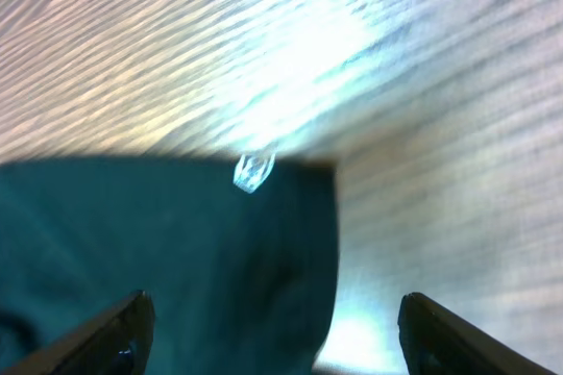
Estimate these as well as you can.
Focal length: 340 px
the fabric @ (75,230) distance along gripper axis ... 3.6 in
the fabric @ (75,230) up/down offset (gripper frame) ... down 1.2 in
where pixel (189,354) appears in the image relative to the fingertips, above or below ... below
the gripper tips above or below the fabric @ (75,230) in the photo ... below
